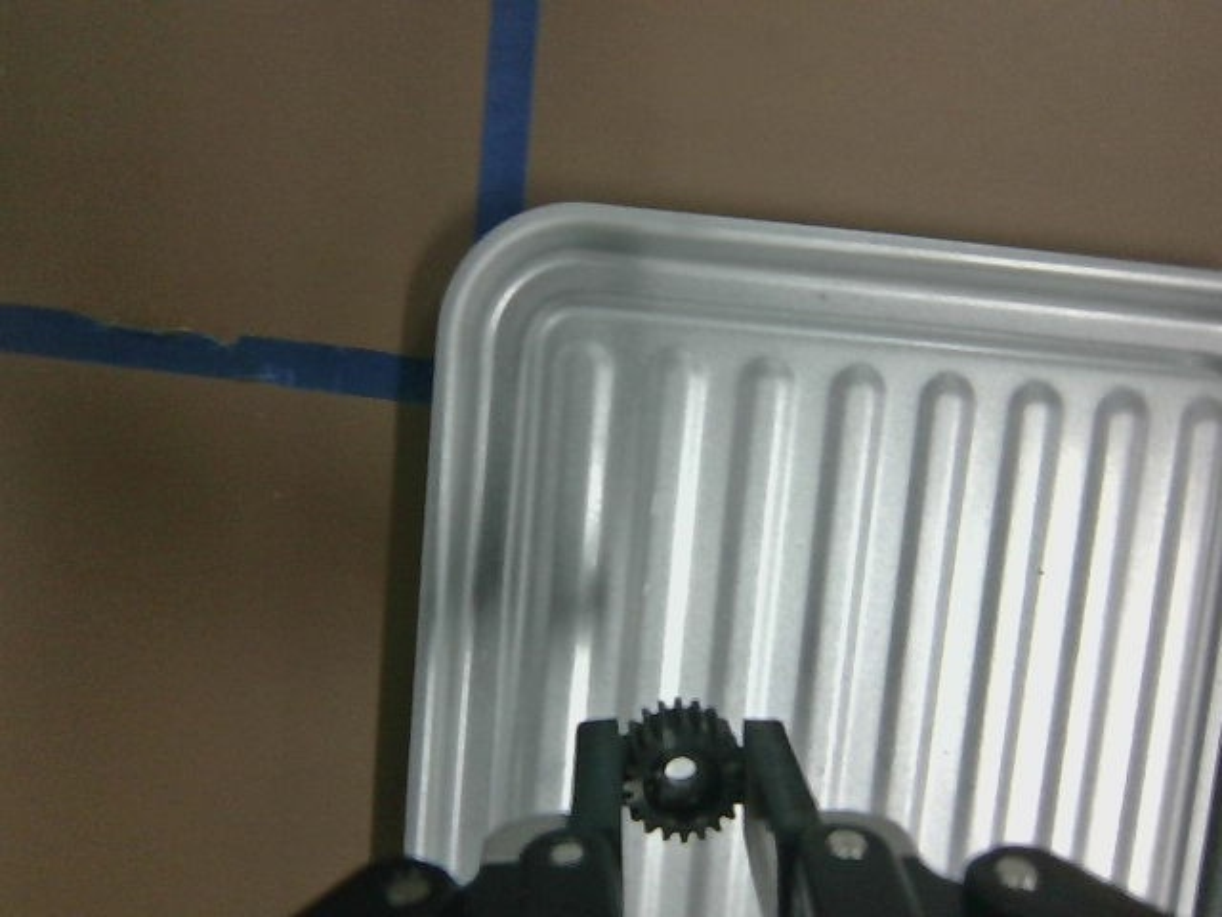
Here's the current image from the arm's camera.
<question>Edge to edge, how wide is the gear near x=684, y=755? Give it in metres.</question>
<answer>0.018 metres</answer>
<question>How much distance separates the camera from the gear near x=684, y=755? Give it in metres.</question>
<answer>0.147 metres</answer>
